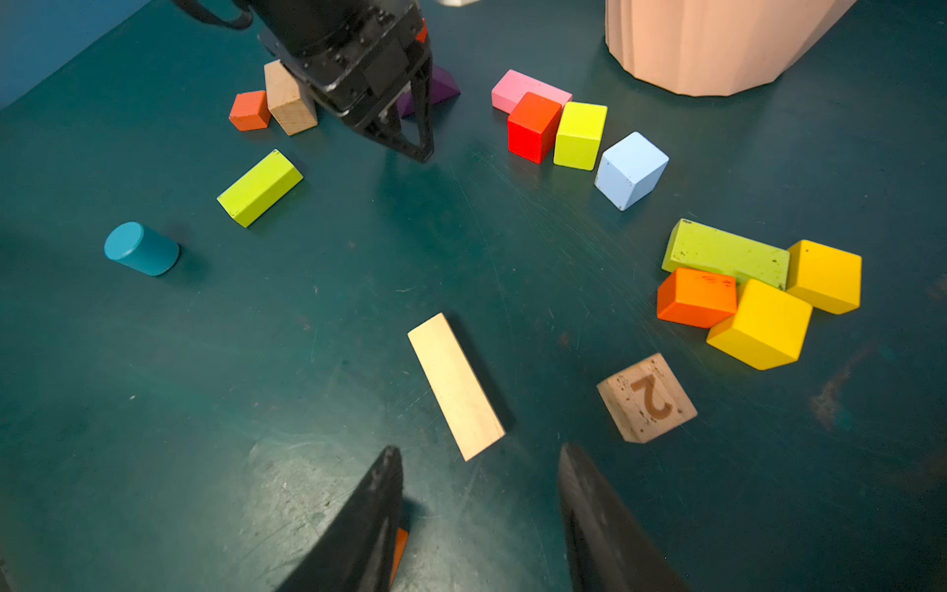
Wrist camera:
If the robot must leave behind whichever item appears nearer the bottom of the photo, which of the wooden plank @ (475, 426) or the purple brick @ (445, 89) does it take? the purple brick
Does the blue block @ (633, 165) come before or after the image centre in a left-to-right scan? after
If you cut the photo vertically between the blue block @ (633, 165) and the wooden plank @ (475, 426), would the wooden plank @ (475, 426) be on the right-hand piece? no
